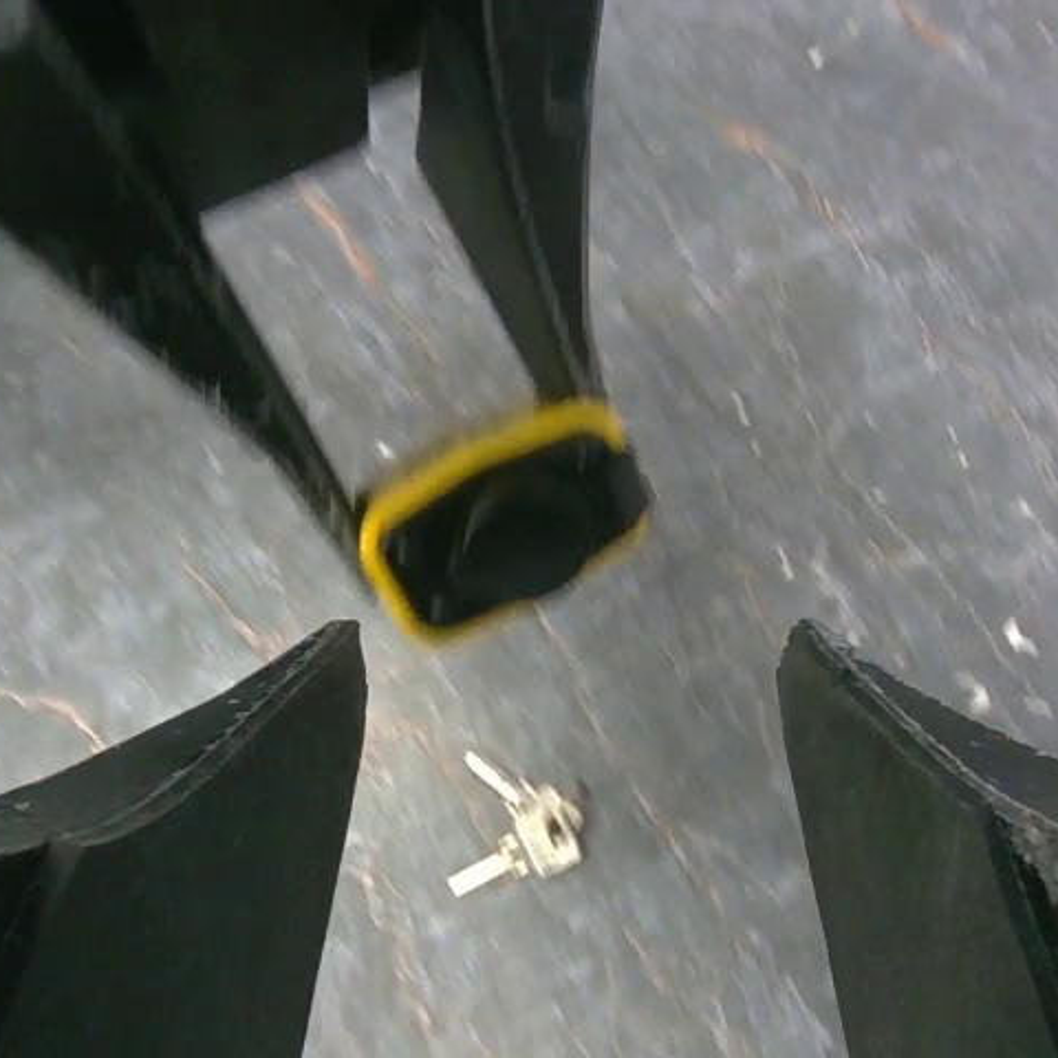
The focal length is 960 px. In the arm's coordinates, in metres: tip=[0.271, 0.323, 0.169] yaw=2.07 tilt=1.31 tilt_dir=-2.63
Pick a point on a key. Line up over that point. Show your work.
Key: at (552, 843)
Where the gripper would land: (610, 798)
Offset right in the image: about -0.017 m
Offset up in the image: about -0.013 m
Image right, in the arm's axes = (cos(yaw), sin(yaw)) = (cos(2.07), sin(2.07)) = (-0.479, 0.878)
Image up, in the arm's axes = (-sin(yaw), cos(yaw)) = (-0.878, -0.479)
Move = offset right * image right + offset up * image up = -0.017 * (-0.479, 0.878) + (-0.013) * (-0.878, -0.479) = (0.020, -0.009) m
Target = tip + move = (0.271, 0.323) + (0.020, -0.009) = (0.291, 0.314) m
Length of the move = sqrt(0.020^2 + (-0.009)^2) = 0.022 m
Lined up before the move (within 0.02 m)? 0.022 >= 0.02, so no
